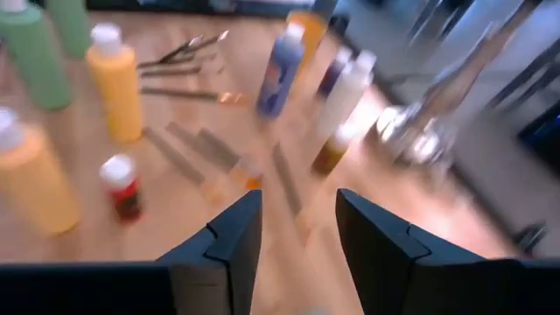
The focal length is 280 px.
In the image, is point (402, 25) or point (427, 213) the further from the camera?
point (402, 25)

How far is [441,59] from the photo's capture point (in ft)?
9.684

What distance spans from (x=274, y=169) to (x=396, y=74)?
2.418 m

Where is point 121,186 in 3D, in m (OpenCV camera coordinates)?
(-0.161, 0.032, 0.290)

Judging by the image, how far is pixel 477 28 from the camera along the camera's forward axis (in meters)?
3.740

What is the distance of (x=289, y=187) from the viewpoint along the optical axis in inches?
17.62

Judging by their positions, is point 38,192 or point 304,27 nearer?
point 38,192

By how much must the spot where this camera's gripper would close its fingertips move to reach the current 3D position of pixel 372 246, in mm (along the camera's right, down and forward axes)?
(15, 6, -33)

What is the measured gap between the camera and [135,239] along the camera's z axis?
1.117 feet

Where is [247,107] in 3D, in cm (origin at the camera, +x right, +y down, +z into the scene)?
(-5.8, -9.0, 53.2)

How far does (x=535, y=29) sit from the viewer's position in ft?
11.911

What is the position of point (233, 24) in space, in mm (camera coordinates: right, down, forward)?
(-111, -319, 695)

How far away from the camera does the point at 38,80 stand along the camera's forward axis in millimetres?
377

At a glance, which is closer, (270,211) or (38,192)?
(38,192)

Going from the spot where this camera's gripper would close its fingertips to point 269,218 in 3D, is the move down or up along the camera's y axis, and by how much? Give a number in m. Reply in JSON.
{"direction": "down", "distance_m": 0.071}

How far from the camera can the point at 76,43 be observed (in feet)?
1.561

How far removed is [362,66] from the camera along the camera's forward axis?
42.2cm

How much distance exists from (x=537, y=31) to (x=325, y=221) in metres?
4.854

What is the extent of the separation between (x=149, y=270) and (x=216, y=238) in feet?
0.110

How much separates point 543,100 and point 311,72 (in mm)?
3386

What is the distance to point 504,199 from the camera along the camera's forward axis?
1.890 metres

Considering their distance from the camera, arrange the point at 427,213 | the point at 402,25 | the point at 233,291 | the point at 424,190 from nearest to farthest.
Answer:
the point at 233,291 < the point at 427,213 < the point at 424,190 < the point at 402,25

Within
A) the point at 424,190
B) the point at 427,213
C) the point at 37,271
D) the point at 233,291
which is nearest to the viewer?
the point at 37,271

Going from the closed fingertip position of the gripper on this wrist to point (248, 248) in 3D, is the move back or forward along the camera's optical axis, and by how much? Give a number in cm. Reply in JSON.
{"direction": "back", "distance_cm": 3.2}

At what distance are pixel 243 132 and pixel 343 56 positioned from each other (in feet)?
0.794

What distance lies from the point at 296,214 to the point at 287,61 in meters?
0.232

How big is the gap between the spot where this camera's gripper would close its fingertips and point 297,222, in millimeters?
315
